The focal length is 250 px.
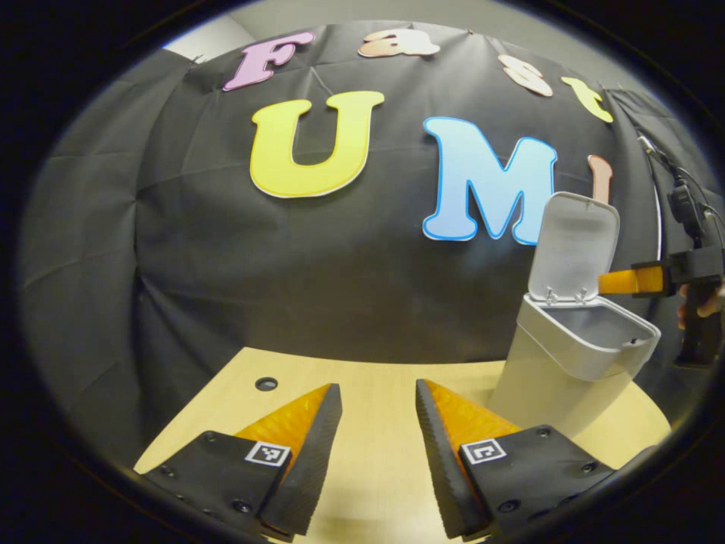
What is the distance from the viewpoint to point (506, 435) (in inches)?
2.32

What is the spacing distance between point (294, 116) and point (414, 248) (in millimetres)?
498

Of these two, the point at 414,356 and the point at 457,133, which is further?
the point at 414,356

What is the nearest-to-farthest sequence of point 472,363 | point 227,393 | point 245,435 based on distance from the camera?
1. point 245,435
2. point 227,393
3. point 472,363

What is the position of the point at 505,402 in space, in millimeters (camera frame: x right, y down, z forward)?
(263, 273, 328)

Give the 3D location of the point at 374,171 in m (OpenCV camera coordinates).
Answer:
(0.024, -0.258, 0.505)

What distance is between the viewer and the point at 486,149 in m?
0.46

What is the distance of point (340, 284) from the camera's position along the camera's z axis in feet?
1.85

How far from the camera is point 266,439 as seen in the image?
73mm

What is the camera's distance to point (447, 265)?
1.720 ft

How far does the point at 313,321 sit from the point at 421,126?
0.61 metres

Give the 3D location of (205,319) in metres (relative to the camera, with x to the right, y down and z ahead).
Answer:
(-0.501, 0.164, 0.634)

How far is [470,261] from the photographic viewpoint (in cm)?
51.4

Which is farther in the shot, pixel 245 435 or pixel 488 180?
pixel 488 180

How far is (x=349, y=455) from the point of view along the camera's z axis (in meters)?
0.31

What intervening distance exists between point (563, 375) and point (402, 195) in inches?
19.42

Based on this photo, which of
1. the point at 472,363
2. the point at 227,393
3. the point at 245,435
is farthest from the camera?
the point at 472,363

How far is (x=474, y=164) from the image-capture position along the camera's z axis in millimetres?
469

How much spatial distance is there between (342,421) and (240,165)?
2.398 ft

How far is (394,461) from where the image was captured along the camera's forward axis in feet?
0.97

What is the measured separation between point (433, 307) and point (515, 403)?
31.9 cm

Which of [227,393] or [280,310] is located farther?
[280,310]

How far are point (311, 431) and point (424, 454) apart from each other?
39.1cm
